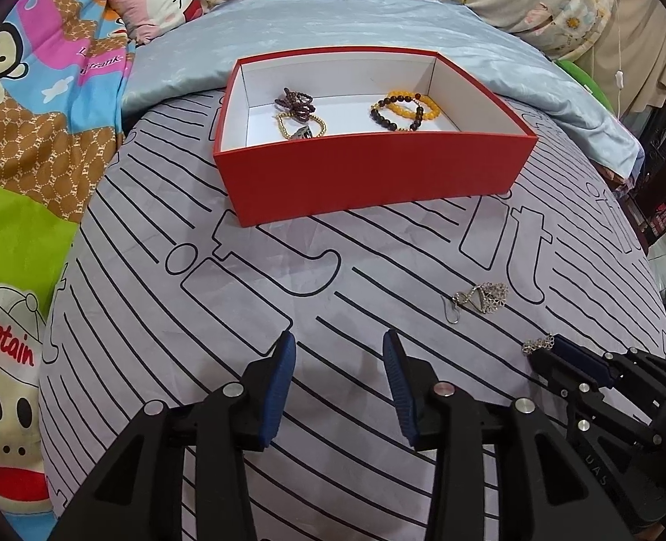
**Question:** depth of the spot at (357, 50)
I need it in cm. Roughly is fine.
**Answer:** about 23 cm

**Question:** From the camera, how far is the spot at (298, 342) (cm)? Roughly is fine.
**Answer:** about 15 cm

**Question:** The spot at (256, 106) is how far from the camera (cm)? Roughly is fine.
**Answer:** about 27 cm

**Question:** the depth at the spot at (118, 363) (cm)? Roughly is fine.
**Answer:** about 14 cm

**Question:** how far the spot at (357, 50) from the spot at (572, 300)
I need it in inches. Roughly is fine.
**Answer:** about 13 in

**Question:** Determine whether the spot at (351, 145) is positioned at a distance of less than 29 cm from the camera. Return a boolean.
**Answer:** true

